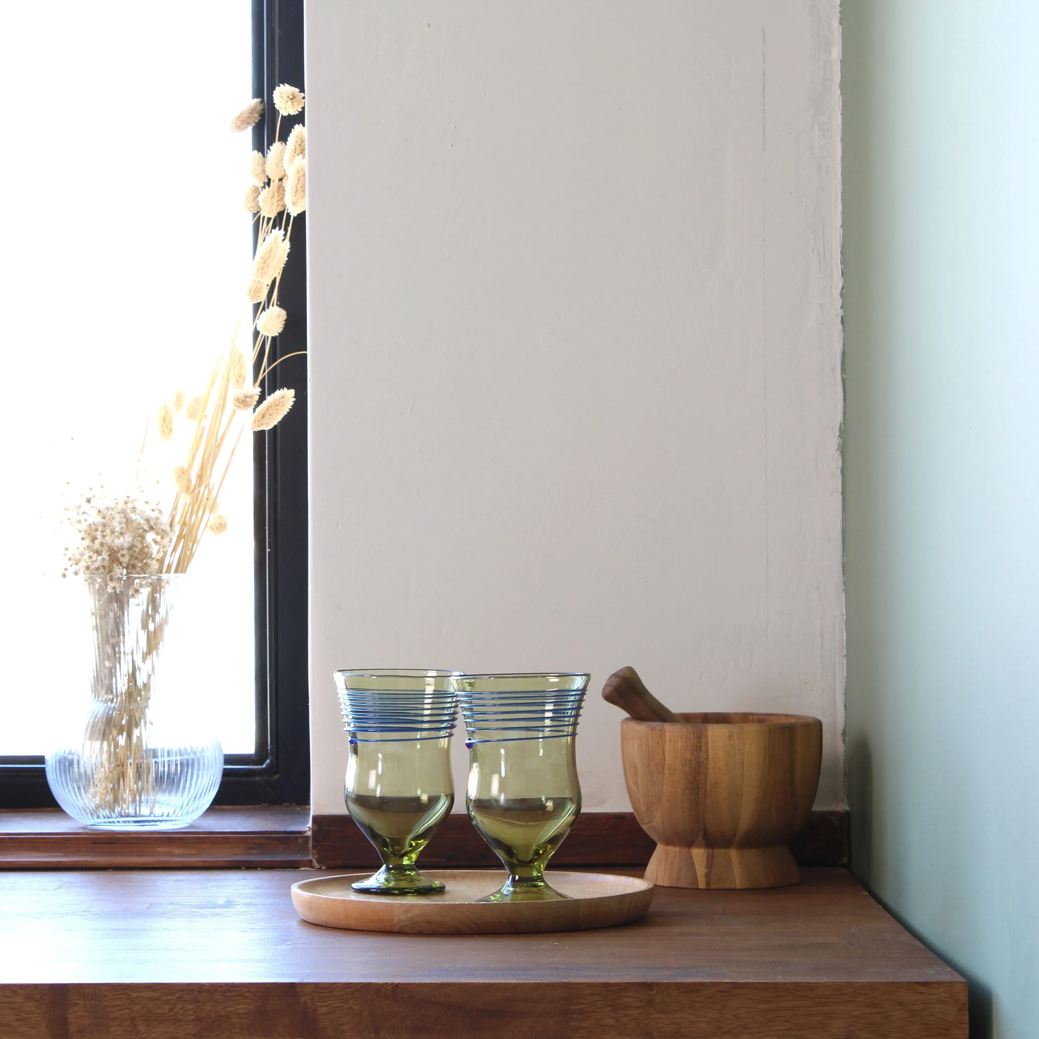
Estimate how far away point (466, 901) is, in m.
1.755
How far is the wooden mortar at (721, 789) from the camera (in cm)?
186.7
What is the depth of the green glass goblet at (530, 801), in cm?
176.6
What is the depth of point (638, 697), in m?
1.884
